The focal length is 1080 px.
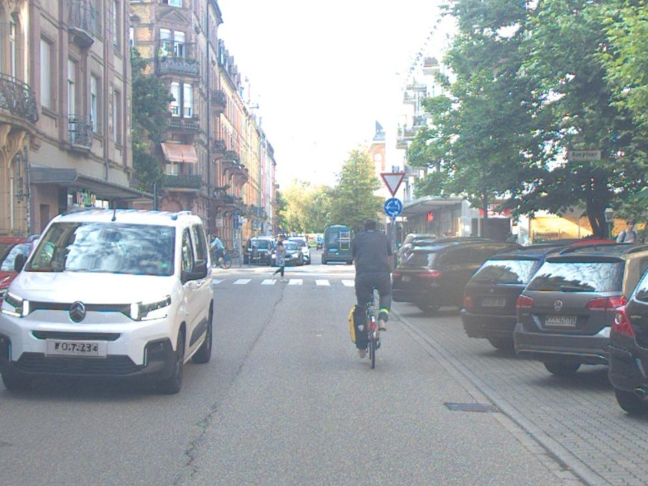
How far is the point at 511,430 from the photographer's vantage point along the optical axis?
30.0 ft

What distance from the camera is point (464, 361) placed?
1438 centimetres

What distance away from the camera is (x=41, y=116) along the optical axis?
30.5 metres

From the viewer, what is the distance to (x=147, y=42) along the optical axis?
67.5 meters

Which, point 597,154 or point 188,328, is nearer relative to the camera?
point 188,328

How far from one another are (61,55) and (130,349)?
24.8 meters

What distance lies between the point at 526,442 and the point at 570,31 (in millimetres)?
19342

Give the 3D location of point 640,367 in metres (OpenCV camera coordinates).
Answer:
(2.76, 1.04, 9.39)

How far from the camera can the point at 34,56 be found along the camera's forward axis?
30106 millimetres

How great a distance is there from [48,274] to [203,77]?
221 feet

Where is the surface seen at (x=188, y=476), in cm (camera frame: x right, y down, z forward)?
(-89, 146, 710)

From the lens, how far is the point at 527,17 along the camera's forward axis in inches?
1268

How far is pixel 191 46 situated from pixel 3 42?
42.1 m

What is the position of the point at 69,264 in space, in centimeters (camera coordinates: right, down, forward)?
(-293, 24, 1249)

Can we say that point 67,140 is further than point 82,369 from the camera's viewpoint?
Yes

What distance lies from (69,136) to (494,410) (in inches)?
1012

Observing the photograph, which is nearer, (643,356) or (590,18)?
(643,356)

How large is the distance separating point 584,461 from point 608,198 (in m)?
25.7

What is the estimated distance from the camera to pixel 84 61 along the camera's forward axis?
36.6 m

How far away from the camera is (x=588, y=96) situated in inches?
1080

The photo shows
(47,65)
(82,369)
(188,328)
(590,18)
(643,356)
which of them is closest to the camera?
(643,356)

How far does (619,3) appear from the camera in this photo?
73.7 feet

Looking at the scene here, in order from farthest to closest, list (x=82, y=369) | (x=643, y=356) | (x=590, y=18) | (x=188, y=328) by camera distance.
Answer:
(x=590, y=18)
(x=188, y=328)
(x=82, y=369)
(x=643, y=356)
